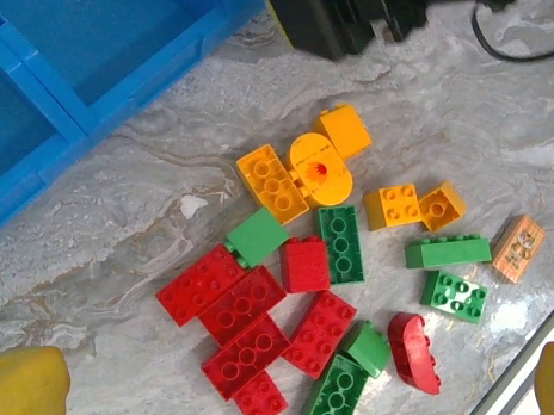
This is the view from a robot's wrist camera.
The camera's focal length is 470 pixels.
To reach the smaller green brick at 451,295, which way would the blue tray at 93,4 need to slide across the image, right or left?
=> right
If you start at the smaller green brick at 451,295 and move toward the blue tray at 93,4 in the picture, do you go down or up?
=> up
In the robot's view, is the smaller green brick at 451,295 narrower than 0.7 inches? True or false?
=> False
